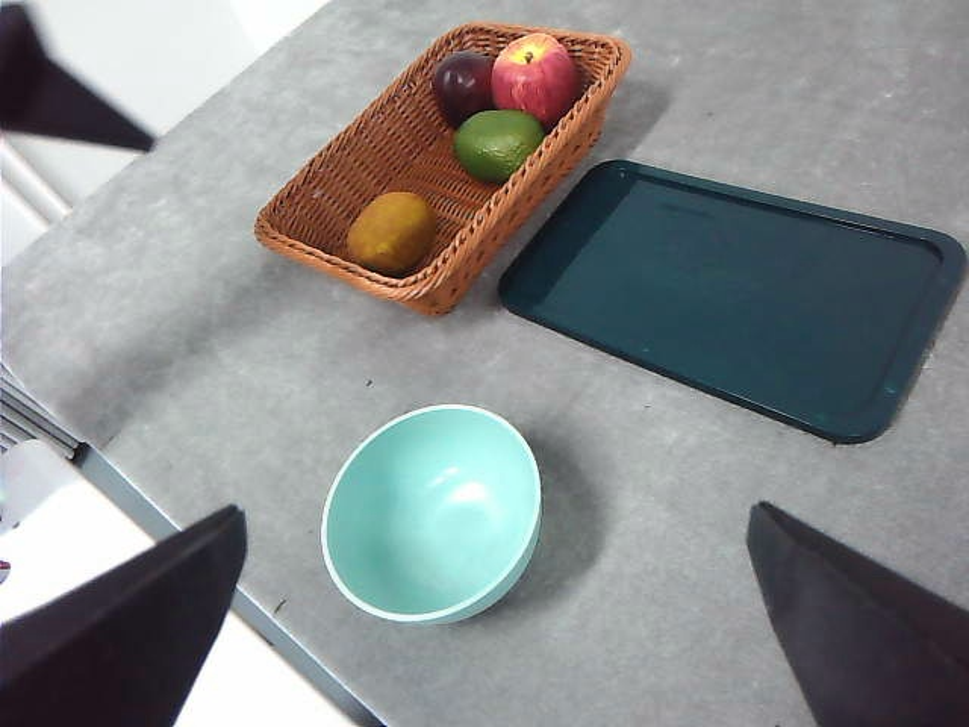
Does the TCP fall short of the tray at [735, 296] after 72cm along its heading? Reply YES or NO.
NO.
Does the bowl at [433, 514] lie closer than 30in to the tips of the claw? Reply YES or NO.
YES.
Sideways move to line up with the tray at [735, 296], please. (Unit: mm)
Right: 153mm.
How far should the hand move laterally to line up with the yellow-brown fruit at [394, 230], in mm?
Left: 75mm.
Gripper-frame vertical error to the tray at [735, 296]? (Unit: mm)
Down: 48mm.
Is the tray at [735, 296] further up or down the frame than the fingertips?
Up.
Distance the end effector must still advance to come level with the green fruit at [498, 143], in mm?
Around 434mm.
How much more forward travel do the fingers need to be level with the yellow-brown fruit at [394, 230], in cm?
Around 39.6cm.
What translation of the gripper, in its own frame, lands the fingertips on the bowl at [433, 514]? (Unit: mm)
Left: 38mm; down: 158mm; forward: 239mm.
